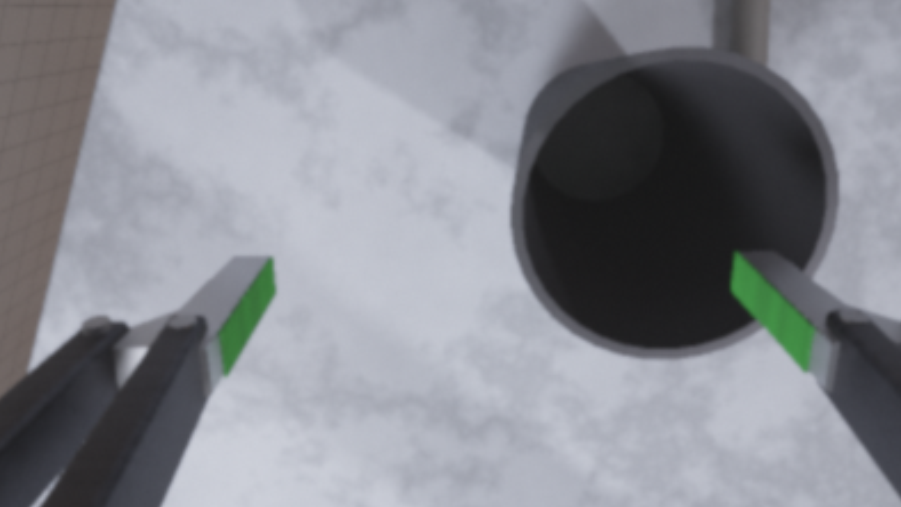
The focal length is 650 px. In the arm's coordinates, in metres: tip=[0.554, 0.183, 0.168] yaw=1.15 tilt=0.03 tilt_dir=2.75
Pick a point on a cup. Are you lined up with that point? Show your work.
Cup: at (666, 197)
Where the gripper would land: (486, 162)
Offset right in the image: about 0.064 m
Offset up in the image: about -0.008 m
Image right, in the arm's axes = (cos(yaw), sin(yaw)) = (cos(1.15), sin(1.15)) = (0.408, 0.913)
Image up, in the arm's axes = (-sin(yaw), cos(yaw)) = (-0.913, 0.408)
Move = offset right * image right + offset up * image up = 0.064 * (0.408, 0.913) + (-0.008) * (-0.913, 0.408) = (0.033, 0.055) m
New position = tip + move = (0.554, 0.183) + (0.033, 0.055) = (0.587, 0.238) m
Length of the move = sqrt(0.033^2 + 0.055^2) = 0.064 m
Lined up (within 0.02 m)? 0.064 >= 0.02, so no
